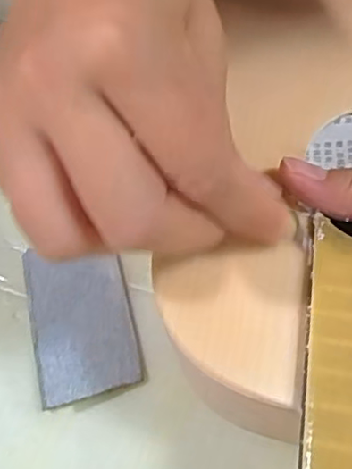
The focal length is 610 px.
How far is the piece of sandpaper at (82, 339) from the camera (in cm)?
26.4
